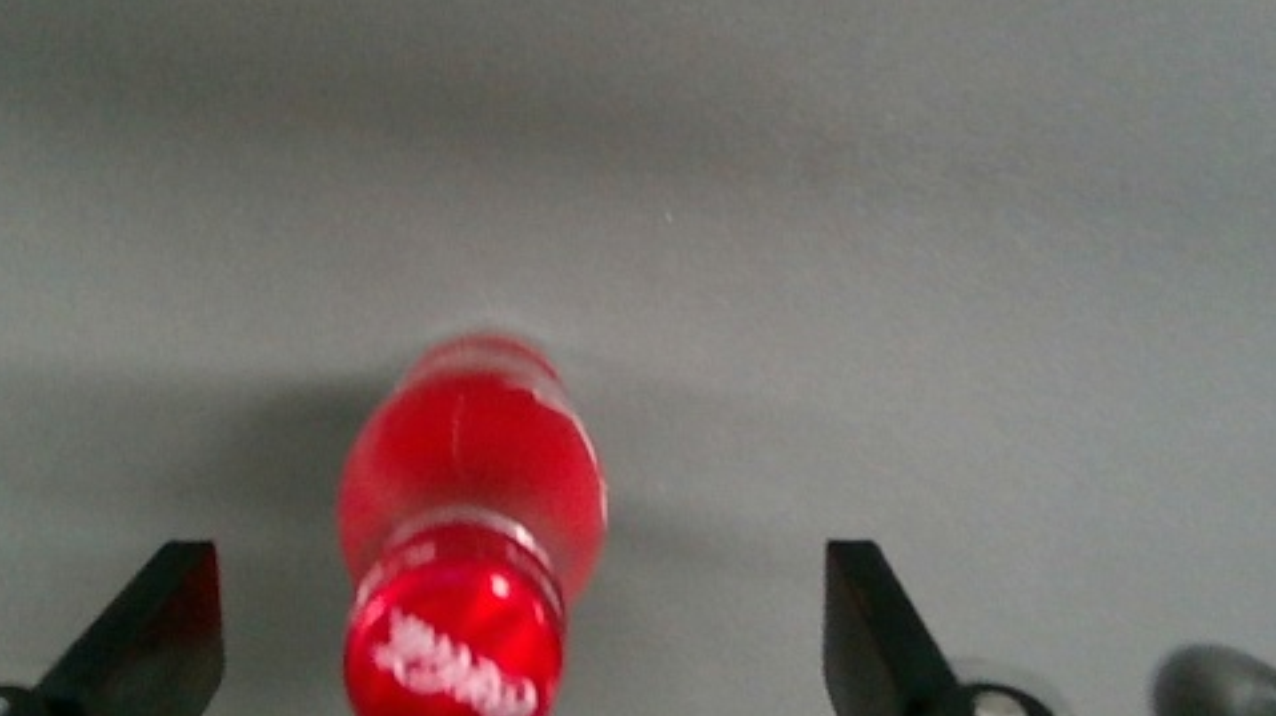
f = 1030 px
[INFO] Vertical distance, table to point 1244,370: 0.0 cm
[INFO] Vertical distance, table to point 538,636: 18.2 cm
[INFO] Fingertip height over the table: 14.4 cm
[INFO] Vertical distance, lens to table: 30.2 cm
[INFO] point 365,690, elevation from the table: 18.3 cm
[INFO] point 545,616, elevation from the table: 18.1 cm
